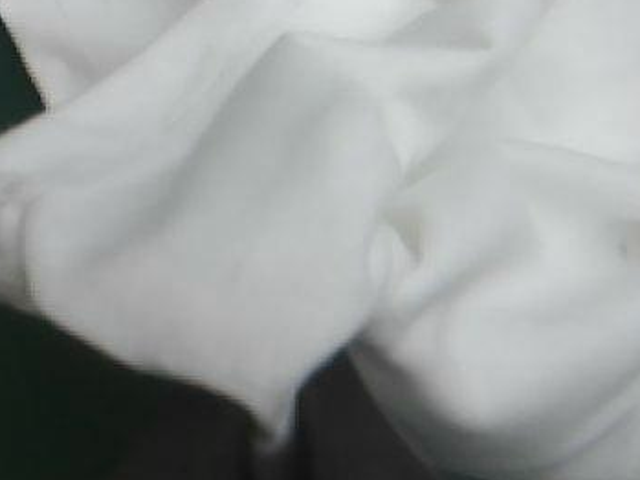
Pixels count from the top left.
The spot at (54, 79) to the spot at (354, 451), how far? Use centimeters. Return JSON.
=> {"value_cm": 15}
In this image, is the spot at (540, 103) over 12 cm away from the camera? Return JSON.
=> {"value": true}
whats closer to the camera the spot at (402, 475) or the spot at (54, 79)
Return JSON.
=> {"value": "spot at (402, 475)"}
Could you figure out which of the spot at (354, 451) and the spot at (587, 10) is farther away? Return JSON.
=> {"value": "spot at (587, 10)"}
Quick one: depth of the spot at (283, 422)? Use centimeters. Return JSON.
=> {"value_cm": 10}
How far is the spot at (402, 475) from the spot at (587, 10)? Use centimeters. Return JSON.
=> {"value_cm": 17}
